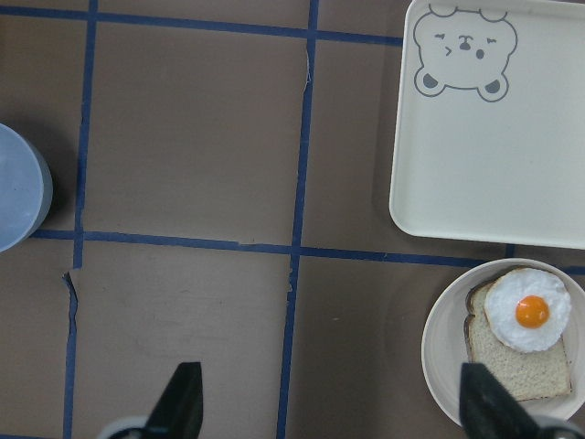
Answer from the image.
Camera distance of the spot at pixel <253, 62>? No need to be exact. About 47 centimetres.
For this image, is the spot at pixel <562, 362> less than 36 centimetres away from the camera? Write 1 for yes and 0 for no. 0
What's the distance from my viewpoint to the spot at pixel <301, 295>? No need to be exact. About 48 centimetres.
